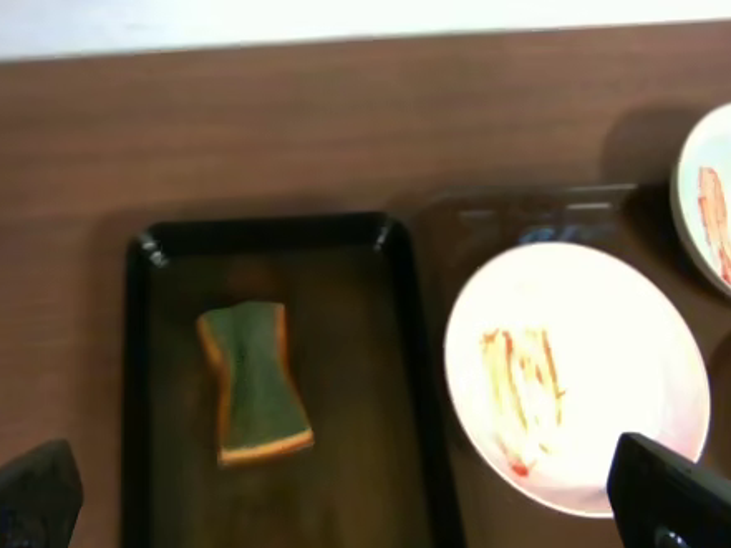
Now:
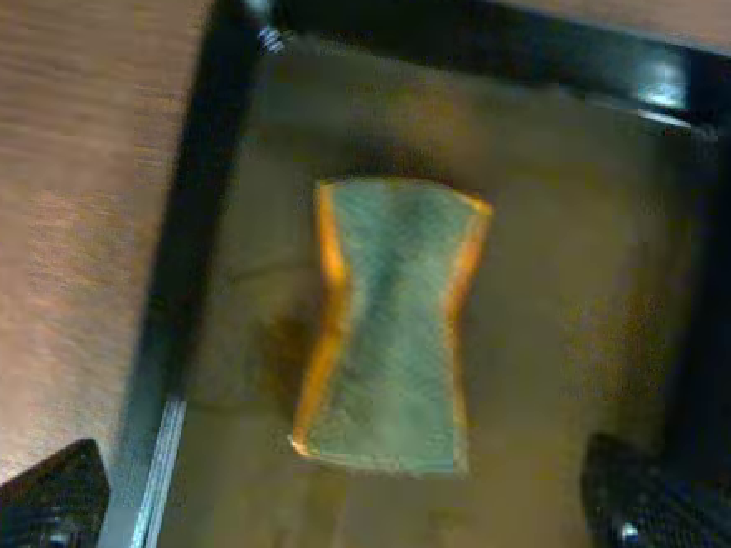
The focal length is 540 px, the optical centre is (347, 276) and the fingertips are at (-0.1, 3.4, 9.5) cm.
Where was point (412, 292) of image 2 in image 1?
[257, 354]
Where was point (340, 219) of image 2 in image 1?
[211, 330]
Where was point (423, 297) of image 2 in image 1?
[263, 354]
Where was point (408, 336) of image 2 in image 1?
[261, 377]
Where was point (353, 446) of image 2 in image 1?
[245, 439]
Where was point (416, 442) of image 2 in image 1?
[280, 427]
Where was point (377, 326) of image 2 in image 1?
[244, 376]
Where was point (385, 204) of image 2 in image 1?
[231, 316]
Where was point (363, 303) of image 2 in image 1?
[234, 367]
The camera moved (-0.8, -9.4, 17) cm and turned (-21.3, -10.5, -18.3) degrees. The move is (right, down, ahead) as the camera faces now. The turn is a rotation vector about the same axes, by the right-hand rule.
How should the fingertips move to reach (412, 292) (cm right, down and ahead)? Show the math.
Match in image 1: (257, 354)
Lens distortion: small
Without the rotation = (257, 354) rotated by (21.3, 10.5, 18.3) degrees = (368, 137)
Parallax in y = 137 − 292 = -155 px
Pixels from centre = 137 − 276 = -139 px
Depth = (focal length × move down − pixels from centre × move ahead) / parallax = (540 × (-9.4) − (-139) × 17) / (-155) = (-5076 − (-2363)) / (-155) = -2713 / (-155) = 17.5 cm
Right of the camera = (x − centre x) × depth / focal length = (412 − 347) × 17.5 / 540 = 2.1 cm
Down from the camera = (y − centre y) × depth / focal length = (292 − 276) × 17.5 / 540 = 0.5 cm
From the fingertips = (right, down, depth) − fingertips = (2.1, 0.5, 17.5) − (-0.1, 3.4, 9.5) = (2.2, -2.9, 8.0) cm
Between the fingers? no
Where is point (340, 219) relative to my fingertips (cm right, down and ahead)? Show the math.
Match in image 1: (211, 330)
Lens distortion: small
Without the rotation = (211, 330) rotated by (21.3, 10.5, 18.3) degrees = (331, 99)
Parallax in y = 99 − 219 = -120 px
Pixels from centre = 99 − 276 = -177 px
Depth = (focal length × move down − pixels from centre × move ahead) / parallax = (540 × (-9.4) − (-177) × 17) / (-120) = (-5076 − (-3009)) / (-120) = -2067 / (-120) = 17.2 cm
Right of the camera = (x − centre x) × depth / focal length = (340 − 347) × 17.2 / 540 = -0.2 cm
Down from the camera = (y − centre y) × depth / focal length = (219 − 276) × 17.2 / 540 = -1.8 cm
From the fingertips = (right, down, depth) − fingertips = (-0.2, -1.8, 17.2) − (-0.1, 3.4, 9.5) = (-0.1, -5.2, 7.7) cm
Between the fingers? no
